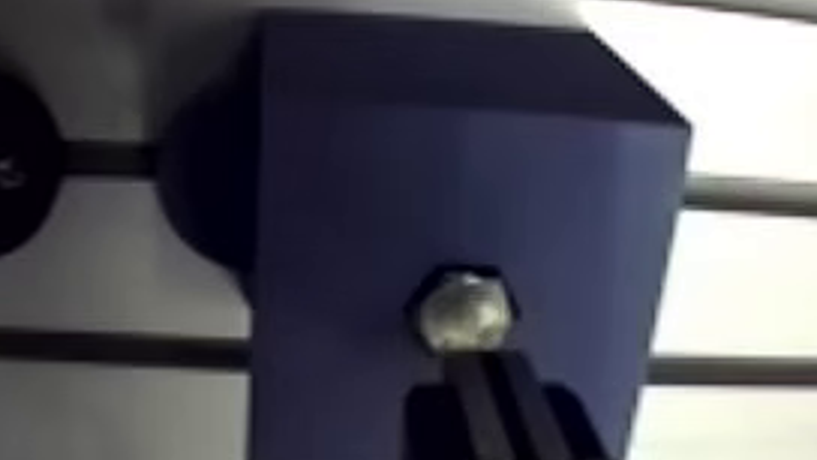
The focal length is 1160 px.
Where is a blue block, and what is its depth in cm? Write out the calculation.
Location: (476, 145)
Edge pixels: (256, 245), (667, 252)
Apparent size = sqrt((667 - 256)^2 + (252 - 245)^2) = 411 px
Physical size: about 7.3 cm
Depth = focal length * physical size / apparent size = 1160 * 7.3 / 411 = 20.6 cm
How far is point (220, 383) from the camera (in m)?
0.291
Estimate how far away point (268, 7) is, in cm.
24.9
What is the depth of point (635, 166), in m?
0.191
